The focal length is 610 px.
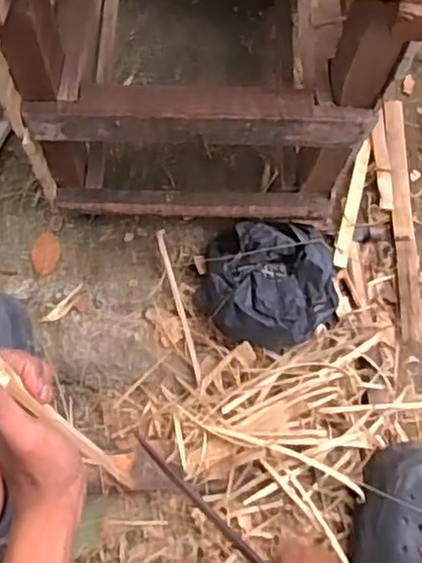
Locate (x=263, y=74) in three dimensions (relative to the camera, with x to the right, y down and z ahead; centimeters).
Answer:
(8.6, -34.3, 97.3)

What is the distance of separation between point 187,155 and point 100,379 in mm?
345

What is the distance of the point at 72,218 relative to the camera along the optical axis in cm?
86.4

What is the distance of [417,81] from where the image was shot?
0.970 meters

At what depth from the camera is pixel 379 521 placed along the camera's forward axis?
0.735 m

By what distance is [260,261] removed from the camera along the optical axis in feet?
2.670

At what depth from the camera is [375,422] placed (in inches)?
31.46

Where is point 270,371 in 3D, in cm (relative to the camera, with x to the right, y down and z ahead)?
(7.5, 11.0, 80.4)

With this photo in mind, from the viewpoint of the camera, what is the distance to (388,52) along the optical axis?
53.4 cm

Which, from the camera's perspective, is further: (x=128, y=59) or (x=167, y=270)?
(x=128, y=59)

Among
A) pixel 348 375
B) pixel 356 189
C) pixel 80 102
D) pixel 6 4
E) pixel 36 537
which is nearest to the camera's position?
pixel 36 537

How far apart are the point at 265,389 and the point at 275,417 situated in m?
0.038

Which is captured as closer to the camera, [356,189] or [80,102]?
[80,102]

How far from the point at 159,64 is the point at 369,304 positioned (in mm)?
494

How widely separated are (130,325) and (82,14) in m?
0.398

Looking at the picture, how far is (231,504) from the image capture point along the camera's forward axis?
77.9 cm

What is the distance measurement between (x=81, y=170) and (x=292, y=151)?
0.932ft

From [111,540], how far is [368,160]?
2.020 feet

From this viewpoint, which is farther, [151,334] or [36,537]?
[151,334]

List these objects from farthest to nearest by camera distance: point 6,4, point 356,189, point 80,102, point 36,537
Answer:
1. point 356,189
2. point 80,102
3. point 6,4
4. point 36,537

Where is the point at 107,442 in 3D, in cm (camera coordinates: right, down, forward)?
(-13.4, 20.2, 81.7)

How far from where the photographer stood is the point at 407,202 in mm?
889

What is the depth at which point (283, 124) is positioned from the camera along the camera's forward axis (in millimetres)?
620
